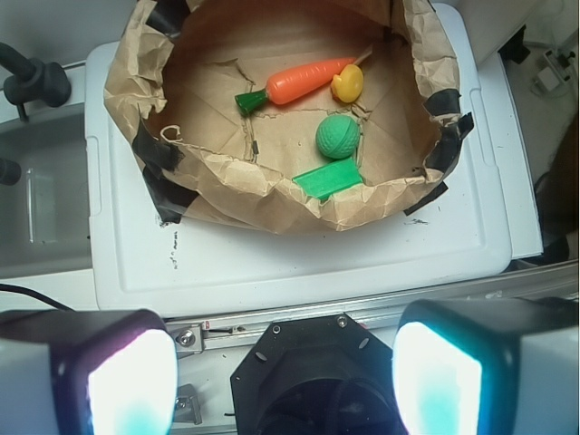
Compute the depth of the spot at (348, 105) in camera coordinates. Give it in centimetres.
Roughly 29.1 centimetres.
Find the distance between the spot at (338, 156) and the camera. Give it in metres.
Roughly 0.271 metres.
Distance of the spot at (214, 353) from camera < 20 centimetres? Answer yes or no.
No.
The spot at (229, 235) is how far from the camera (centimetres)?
Roughly 28.1 centimetres.
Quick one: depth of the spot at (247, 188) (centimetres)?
Roughly 17.3 centimetres.
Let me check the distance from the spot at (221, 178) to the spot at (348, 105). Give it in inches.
Roughly 7.1 inches.
